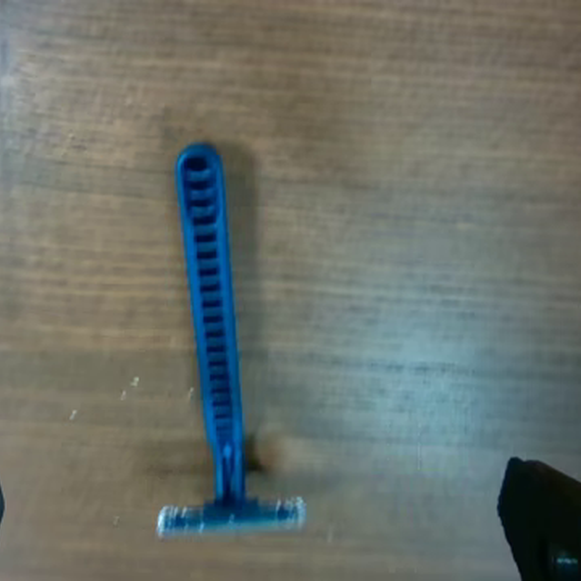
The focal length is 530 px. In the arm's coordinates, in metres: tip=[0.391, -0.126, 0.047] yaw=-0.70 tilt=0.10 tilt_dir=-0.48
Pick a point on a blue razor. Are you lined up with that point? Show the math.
Blue razor: pixel (233, 514)
Spot straight below the gripper: (243, 336)
Offset right in the image: about -0.004 m
Offset up in the image: about -0.052 m
Image right, in the arm's axes = (cos(yaw), sin(yaw)) = (cos(-0.70), sin(-0.70)) = (0.765, -0.644)
Image up, in the arm's axes = (-sin(yaw), cos(yaw)) = (0.644, 0.765)
Move = offset right * image right + offset up * image up = -0.004 * (0.765, -0.644) + (-0.052) * (0.644, 0.765) = (-0.037, -0.037) m
New position = tip + move = (0.391, -0.126) + (-0.037, -0.037) = (0.354, -0.163) m
Distance to move = sqrt((-0.037)^2 + (-0.037)^2) = 0.052 m
Lined up (within 0.02 m)? 0.052 >= 0.02, so no
